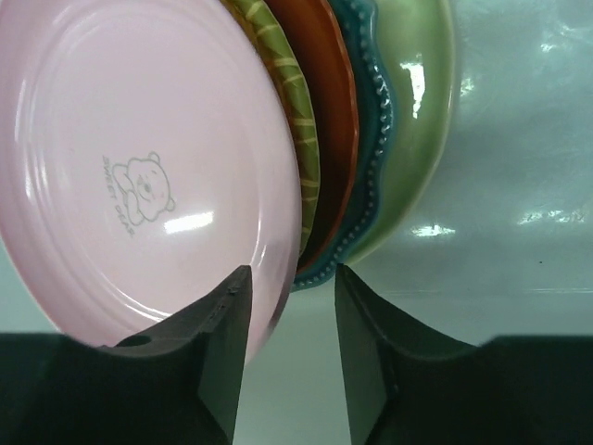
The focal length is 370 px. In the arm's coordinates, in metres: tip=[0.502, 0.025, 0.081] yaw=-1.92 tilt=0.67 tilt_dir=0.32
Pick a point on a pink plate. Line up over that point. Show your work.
Pink plate: pixel (149, 173)
Where the gripper would land: (293, 273)
Error right in the image ≈ -0.075 m
Error up in the image ≈ 0.034 m
Image right, in the arm's axes = (cos(yaw), sin(yaw)) = (cos(-1.92), sin(-1.92)) = (-0.342, -0.940)
Image up, in the arm's axes = (-sin(yaw), cos(yaw)) = (0.940, -0.342)
Move = error right × image right + error up × image up = -0.075 × (-0.342, -0.940) + 0.034 × (0.940, -0.342) = (0.058, 0.059) m
Target = tip + move = (0.502, 0.025) + (0.058, 0.059) = (0.560, 0.084) m
Length of the move = √(0.058² + 0.059²) = 0.083 m
Already lined up (within 0.02 m)? 0.083 ≥ 0.02, so no
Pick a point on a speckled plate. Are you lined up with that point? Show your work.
Speckled plate: pixel (252, 14)
Where the gripper would land: (293, 273)
Error right in the image ≈ -0.017 m
Error up in the image ≈ 0.095 m
Image right, in the arm's axes = (cos(yaw), sin(yaw)) = (cos(-1.92), sin(-1.92)) = (-0.342, -0.940)
Image up, in the arm's axes = (-sin(yaw), cos(yaw)) = (0.940, -0.342)
Move = error right × image right + error up × image up = -0.017 × (-0.342, -0.940) + 0.095 × (0.940, -0.342) = (0.095, -0.017) m
Target = tip + move = (0.502, 0.025) + (0.095, -0.017) = (0.597, 0.008) m
Length of the move = √(0.095² + (-0.017)²) = 0.097 m
Lined up (within 0.02 m)? 0.097 ≥ 0.02, so no
